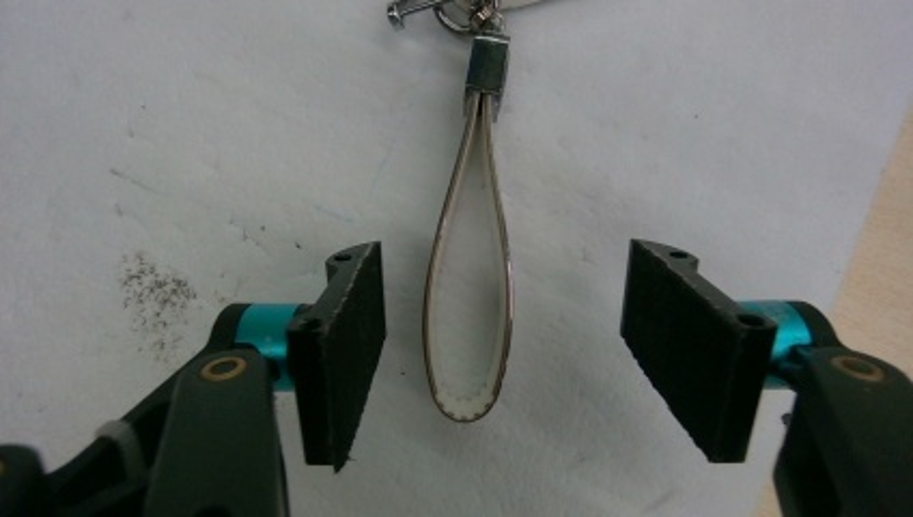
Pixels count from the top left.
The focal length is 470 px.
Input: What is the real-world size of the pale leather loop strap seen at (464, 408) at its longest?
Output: My estimate is 8.2cm.
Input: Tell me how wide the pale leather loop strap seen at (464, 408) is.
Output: Around 1.9cm, I'd say.
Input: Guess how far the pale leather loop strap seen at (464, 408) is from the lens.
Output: It's roughly 11.6cm from the lens.
